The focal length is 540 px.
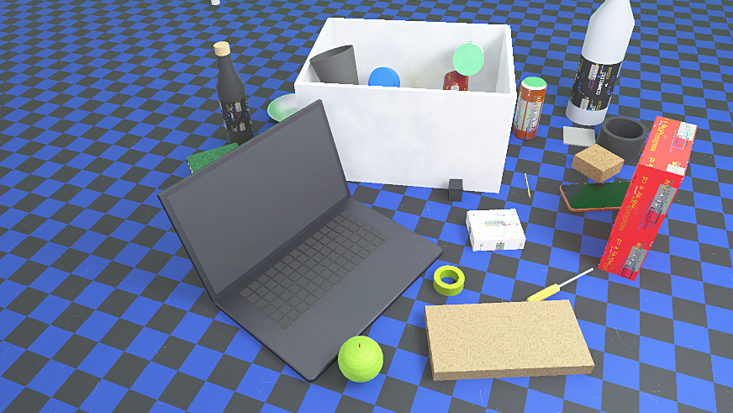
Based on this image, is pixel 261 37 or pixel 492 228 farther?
pixel 261 37

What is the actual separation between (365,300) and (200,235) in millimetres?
282

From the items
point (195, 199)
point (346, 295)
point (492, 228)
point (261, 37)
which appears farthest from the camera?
point (261, 37)

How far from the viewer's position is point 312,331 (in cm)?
83.5

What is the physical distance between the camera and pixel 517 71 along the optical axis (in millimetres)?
1454

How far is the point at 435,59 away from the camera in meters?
1.226

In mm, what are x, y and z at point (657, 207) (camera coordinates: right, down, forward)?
(435, 1, 806)

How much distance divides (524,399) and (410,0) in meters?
1.461

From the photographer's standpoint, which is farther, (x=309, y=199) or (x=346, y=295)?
(x=309, y=199)

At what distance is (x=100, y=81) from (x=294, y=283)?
952 mm

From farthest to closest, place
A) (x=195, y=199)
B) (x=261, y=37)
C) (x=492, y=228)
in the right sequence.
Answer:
(x=261, y=37) > (x=492, y=228) > (x=195, y=199)

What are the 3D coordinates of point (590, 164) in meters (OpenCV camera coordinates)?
(0.456, -0.085, 1.097)

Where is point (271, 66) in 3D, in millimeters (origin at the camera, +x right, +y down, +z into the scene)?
(-268, -394, 1513)

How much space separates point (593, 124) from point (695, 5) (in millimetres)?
868

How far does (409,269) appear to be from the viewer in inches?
36.41

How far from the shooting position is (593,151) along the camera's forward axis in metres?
1.127

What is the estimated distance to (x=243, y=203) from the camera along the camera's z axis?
88.8 cm

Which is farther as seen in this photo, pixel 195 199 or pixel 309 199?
pixel 309 199

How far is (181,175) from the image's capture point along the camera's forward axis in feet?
3.785

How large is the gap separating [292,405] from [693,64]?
138.5 centimetres

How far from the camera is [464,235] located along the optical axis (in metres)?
1.000

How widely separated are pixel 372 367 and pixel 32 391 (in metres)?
0.499

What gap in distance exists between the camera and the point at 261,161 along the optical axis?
898 millimetres
